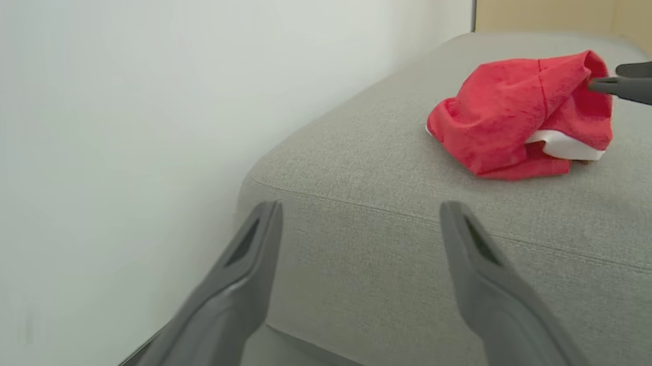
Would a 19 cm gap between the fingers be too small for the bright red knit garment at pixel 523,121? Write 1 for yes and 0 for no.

0

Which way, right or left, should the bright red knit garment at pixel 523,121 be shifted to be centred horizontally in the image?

left

